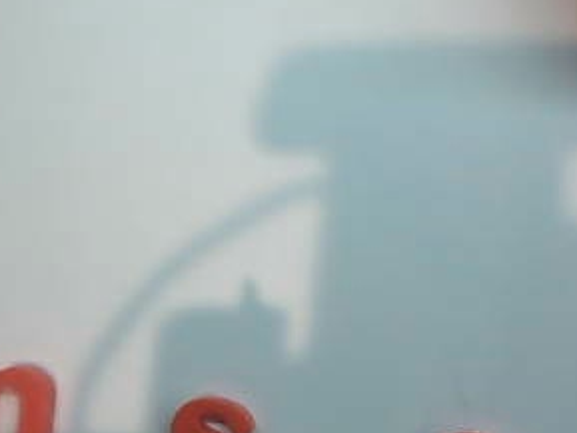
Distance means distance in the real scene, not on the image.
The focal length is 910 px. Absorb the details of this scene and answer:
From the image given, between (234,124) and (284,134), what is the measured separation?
0.041ft

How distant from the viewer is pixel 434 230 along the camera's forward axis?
0.697 ft

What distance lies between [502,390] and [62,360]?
0.10 m

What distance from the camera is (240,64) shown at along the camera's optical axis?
0.724ft

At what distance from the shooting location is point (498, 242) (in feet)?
0.69

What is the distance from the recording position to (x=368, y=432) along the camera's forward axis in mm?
209

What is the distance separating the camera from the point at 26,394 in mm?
213

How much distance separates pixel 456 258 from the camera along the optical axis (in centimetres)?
21.1

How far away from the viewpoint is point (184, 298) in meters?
0.22

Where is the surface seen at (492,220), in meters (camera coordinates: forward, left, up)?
(0.212, -0.047, -0.001)

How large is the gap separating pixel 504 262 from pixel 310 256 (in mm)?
44

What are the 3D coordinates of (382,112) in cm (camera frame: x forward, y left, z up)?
(21.6, -2.2, 2.5)

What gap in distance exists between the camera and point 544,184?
0.694ft

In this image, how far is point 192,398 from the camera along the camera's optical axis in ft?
0.70

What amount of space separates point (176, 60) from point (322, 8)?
0.04 meters

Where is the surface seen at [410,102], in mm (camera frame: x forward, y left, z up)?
(216, -29, 27)

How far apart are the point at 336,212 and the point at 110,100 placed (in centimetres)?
6.2

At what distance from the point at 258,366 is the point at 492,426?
5.4cm
